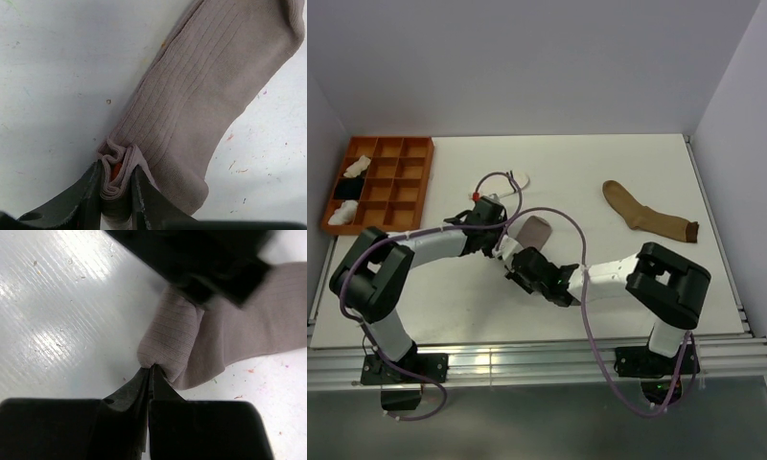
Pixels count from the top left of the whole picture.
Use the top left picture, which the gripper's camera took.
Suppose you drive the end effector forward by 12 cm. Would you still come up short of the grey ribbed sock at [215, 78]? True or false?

False.

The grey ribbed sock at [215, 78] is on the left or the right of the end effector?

right

